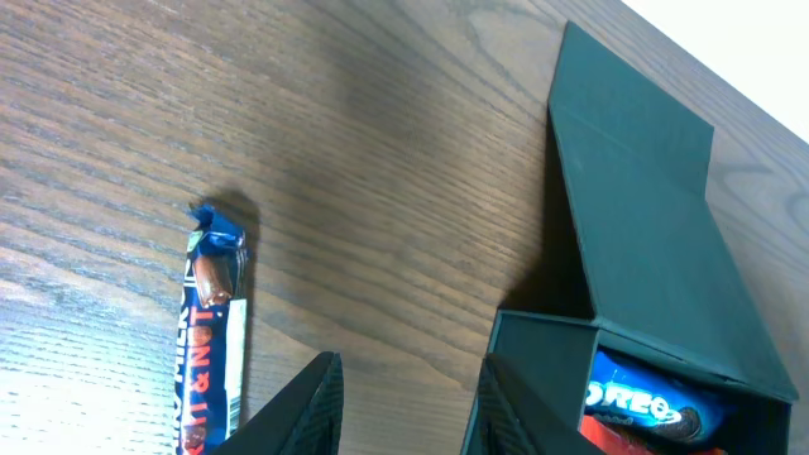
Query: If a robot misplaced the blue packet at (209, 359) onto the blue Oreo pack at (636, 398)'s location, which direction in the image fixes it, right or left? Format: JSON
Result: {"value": "left"}
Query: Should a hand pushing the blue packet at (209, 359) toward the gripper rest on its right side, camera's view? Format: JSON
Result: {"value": "no"}
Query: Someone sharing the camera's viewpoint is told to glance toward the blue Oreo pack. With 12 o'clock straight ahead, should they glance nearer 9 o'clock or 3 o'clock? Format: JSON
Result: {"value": "3 o'clock"}
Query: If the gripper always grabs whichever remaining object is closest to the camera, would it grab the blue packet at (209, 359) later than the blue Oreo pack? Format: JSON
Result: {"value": "no"}
